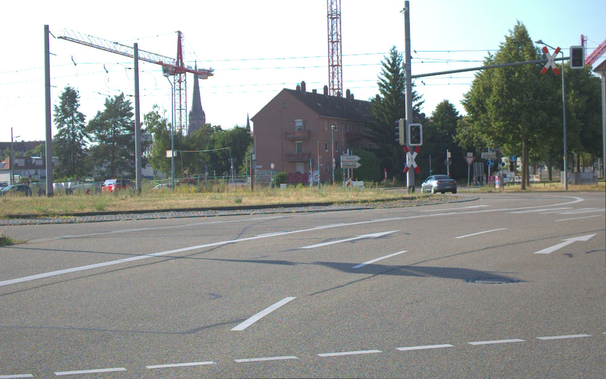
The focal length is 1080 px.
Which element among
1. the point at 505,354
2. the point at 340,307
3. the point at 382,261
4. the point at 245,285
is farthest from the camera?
the point at 382,261

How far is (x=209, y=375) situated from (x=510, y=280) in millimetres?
7628

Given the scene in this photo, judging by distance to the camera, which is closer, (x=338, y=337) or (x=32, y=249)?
(x=338, y=337)

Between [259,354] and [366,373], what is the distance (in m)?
1.25

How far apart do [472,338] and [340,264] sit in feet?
24.5

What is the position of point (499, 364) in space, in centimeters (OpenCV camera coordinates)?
(155, 139, 847)

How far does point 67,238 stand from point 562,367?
1620 cm

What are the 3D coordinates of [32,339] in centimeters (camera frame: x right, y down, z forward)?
(-242, 137, 972)

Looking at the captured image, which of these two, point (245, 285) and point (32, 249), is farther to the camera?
point (32, 249)

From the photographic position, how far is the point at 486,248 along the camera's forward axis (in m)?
19.6

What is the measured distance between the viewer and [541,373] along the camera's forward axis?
26.6 feet

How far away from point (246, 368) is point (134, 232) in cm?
1677

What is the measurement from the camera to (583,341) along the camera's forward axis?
378 inches

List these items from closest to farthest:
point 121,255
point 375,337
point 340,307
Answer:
point 375,337 < point 340,307 < point 121,255

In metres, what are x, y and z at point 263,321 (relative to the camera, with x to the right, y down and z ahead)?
(-0.38, 1.36, 10.92)

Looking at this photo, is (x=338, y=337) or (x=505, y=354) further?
(x=338, y=337)

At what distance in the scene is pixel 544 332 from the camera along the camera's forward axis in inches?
399

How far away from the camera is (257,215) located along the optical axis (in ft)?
102

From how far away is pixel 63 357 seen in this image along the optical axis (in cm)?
884

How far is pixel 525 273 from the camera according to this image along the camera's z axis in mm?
15448

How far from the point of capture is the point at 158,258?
60.0ft

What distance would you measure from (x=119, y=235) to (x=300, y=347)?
1500 cm

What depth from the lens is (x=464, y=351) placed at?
9.09m
